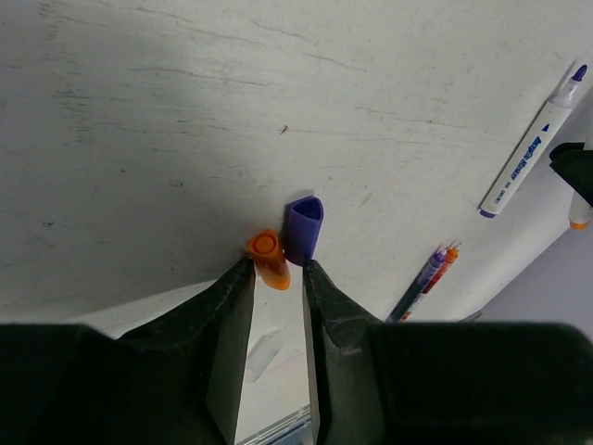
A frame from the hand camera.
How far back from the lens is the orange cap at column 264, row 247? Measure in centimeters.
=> ~14 cm
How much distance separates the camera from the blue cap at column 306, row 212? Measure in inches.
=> ~6 in
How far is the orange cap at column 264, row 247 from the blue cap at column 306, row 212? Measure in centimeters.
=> ~2 cm
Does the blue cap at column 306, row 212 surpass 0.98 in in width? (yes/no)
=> no
